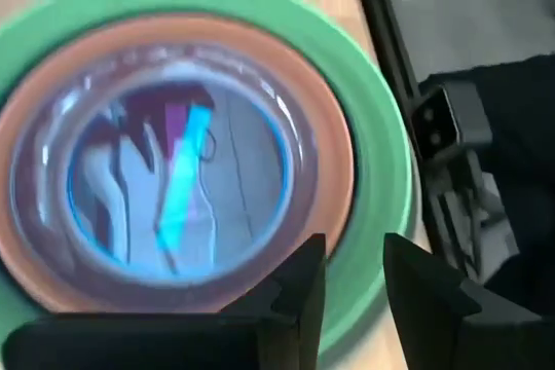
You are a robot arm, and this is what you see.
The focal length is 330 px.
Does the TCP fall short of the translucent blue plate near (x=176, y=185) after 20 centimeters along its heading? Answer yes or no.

no

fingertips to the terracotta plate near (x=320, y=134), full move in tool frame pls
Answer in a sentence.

The move that takes the tool tip to the terracotta plate near (x=320, y=134), in its own frame, is 1.2 centimeters left, 1.6 centimeters up and 11.0 centimeters forward.

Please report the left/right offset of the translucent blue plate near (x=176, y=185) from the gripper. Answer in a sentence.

The side offset from the fingertips to the translucent blue plate near (x=176, y=185) works out to 9.5 centimeters left.

